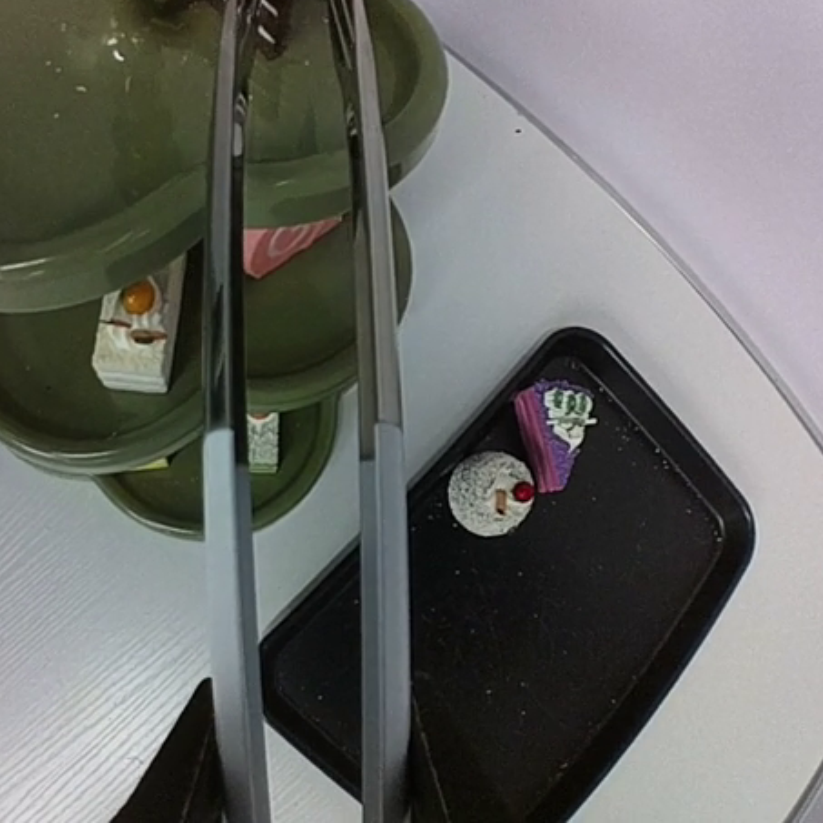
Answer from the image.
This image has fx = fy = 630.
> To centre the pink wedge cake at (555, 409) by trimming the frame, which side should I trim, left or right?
left
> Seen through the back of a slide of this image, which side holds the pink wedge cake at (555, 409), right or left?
left
